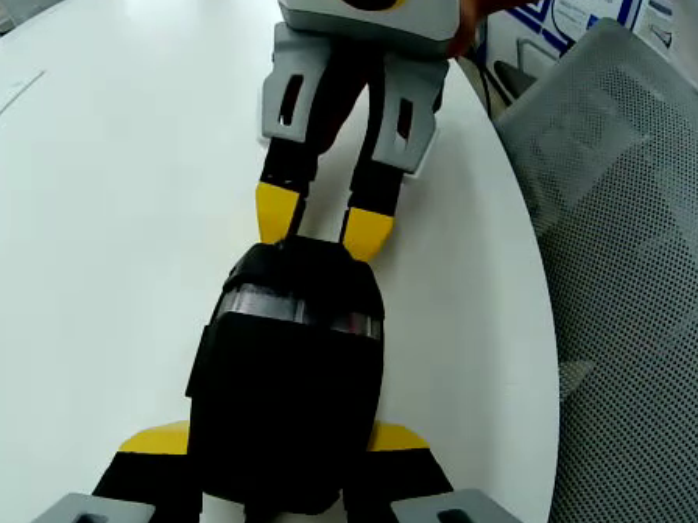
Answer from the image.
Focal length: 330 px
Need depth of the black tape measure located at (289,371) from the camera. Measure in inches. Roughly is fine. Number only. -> 3
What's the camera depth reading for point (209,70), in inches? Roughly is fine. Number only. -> 11
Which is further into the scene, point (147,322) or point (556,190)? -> point (556,190)
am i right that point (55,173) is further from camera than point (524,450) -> yep
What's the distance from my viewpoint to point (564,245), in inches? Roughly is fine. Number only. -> 9
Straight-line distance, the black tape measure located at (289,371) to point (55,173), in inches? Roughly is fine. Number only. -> 10
